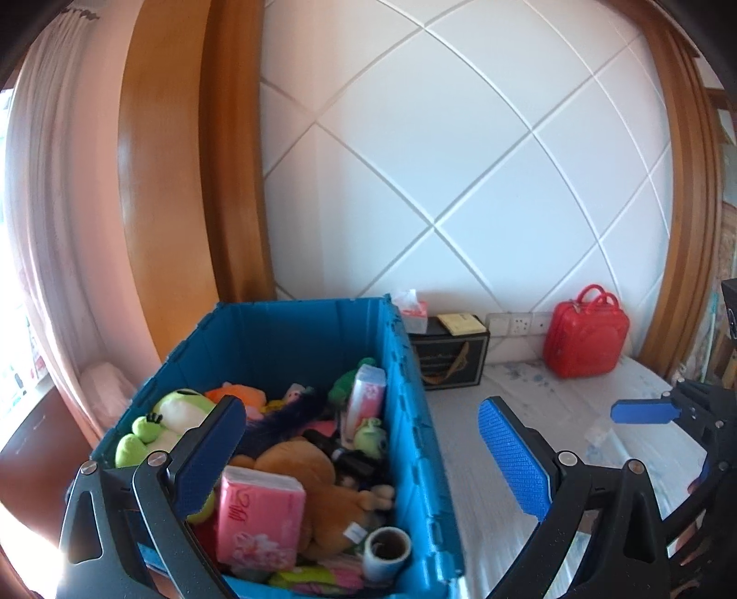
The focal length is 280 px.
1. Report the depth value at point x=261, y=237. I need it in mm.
Around 632mm.
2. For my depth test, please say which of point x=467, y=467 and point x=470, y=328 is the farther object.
Point x=470, y=328.
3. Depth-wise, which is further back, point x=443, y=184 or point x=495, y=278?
Point x=495, y=278.
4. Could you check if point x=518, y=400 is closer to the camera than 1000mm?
Yes.
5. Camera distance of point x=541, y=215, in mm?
Around 673mm.
